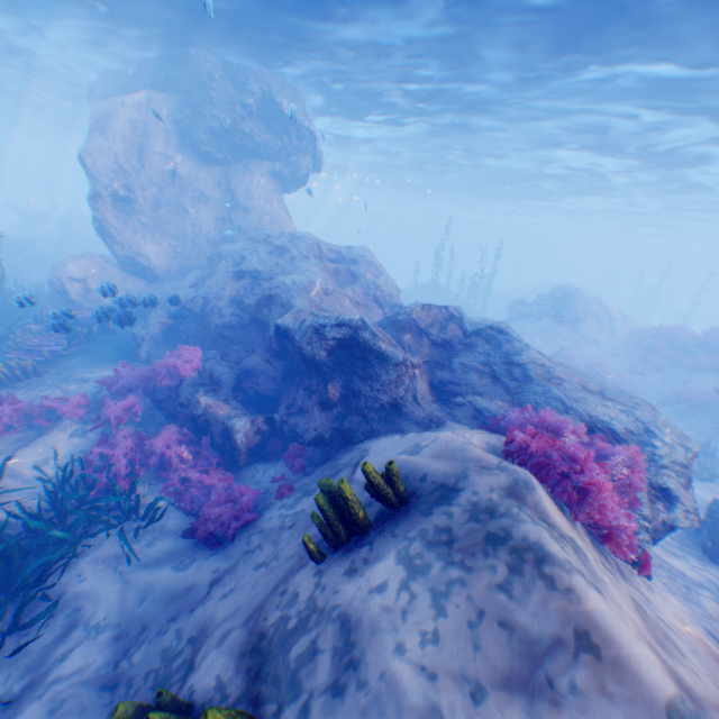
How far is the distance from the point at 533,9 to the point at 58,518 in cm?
1744

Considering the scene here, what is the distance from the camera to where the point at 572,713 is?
224 centimetres

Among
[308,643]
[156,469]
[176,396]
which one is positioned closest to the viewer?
[308,643]

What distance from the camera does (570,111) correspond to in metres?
17.0

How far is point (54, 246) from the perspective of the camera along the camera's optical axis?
29.2 meters

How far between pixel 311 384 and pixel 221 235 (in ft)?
41.6

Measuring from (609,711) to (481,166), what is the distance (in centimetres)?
3321

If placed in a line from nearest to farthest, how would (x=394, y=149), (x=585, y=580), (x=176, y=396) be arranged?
(x=585, y=580) < (x=176, y=396) < (x=394, y=149)

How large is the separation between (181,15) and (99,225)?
8694mm

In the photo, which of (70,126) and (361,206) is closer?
(70,126)

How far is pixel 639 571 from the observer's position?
452 centimetres

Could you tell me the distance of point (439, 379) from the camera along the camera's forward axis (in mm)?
8703

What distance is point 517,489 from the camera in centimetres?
364

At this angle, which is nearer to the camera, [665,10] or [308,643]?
[308,643]

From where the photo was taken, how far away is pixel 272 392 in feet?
31.2

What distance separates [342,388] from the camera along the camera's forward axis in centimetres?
788

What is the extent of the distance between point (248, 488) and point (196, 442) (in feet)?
8.34

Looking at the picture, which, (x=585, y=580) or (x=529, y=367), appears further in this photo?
(x=529, y=367)

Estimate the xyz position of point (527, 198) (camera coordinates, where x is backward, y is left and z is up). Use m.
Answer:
(-39.09, -18.26, 17.53)

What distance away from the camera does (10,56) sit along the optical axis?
20438 mm

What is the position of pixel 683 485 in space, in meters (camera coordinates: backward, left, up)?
(-6.45, -5.81, -2.27)

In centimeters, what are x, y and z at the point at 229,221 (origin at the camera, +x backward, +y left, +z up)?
(-1770, 639, 678)

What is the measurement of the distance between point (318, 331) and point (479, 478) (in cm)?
523
